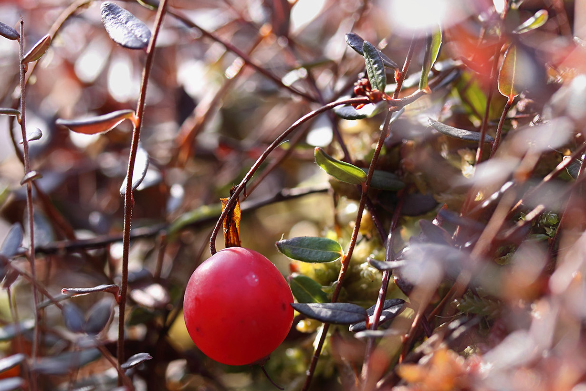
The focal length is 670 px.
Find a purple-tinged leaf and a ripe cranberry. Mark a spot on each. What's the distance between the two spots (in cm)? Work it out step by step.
Purple-tinged leaf: at (97, 122), depth ≈ 7.0 cm
Ripe cranberry: at (238, 307), depth ≈ 7.1 cm
Difference in the image plane ≈ 2.4 cm
Depth difference = 7.1 - 7.0 = 0.1 cm
Total distance = √(difference in the image plane² + depth difference²) = √(2.4² + 0.1²) = 2.4 cm
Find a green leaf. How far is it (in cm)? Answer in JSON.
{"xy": [333, 312], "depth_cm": 7.4}
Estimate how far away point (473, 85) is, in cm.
9.5
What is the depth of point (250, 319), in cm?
7.1
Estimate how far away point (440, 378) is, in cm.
5.7
